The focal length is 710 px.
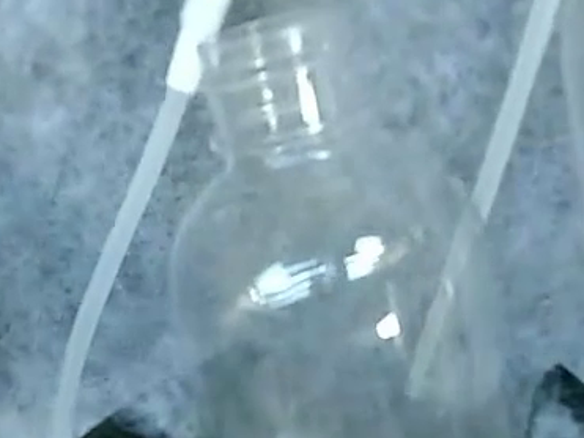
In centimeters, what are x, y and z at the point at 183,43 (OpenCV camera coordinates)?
(-1.5, -2.5, 10.2)

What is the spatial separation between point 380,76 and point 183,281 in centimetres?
4.3

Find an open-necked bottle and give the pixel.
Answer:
[328, 292]

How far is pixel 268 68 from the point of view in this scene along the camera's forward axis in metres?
0.10

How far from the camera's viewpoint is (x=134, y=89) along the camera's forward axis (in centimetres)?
10.4

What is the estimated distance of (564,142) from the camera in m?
0.11

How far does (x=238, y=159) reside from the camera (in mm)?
106

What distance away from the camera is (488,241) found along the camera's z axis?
111 mm

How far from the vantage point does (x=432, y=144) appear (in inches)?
4.18

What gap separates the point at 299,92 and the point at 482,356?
5.1cm

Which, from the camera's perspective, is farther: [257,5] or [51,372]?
[51,372]

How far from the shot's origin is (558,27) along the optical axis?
10.1 centimetres

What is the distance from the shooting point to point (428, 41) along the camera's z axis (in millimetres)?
102

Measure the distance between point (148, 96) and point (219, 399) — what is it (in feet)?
0.16

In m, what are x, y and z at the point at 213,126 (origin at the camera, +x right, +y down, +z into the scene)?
(-0.012, -0.014, 0.106)

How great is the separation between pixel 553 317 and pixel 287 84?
0.185 feet
